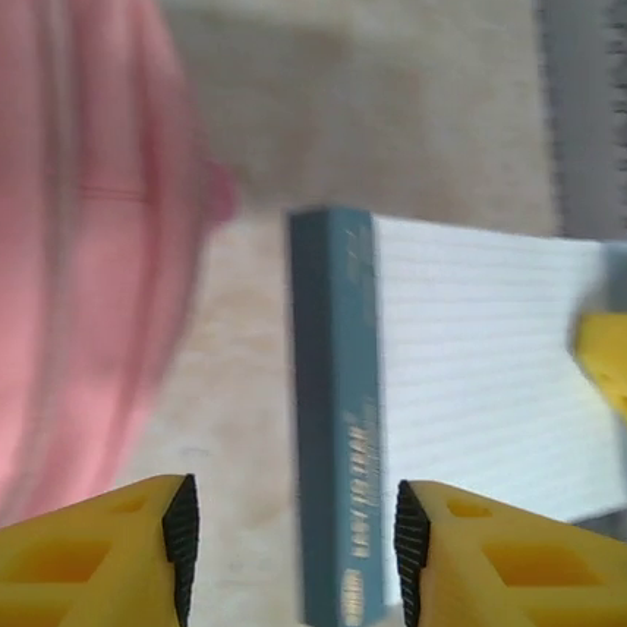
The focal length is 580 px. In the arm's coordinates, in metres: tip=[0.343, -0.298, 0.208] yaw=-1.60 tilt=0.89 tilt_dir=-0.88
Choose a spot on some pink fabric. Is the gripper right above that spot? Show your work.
Pink fabric: at (31, 202)
Going straight down, the gripper lands at: (62, 431)
Gap right in the picture ≈ -0.018 m
Gap up in the picture ≈ 0.063 m
Picture right, in the arm's axes = (cos(yaw), sin(yaw)) = (cos(-1.60), sin(-1.60)) = (-0.029, -1.000)
Picture up, in the arm's axes = (-sin(yaw), cos(yaw)) = (1.000, -0.029)
Move = gap right × picture right + gap up × picture up = -0.018 × (-0.029, -1.000) + 0.063 × (1.000, -0.029) = (0.064, 0.016) m
Target = tip + move = (0.343, -0.298) + (0.064, 0.016) = (0.407, -0.282) m
Distance to move = √(0.064² + 0.016²) = 0.066 m
Lined up (within 0.02 m)? 0.066 ≥ 0.02, so no
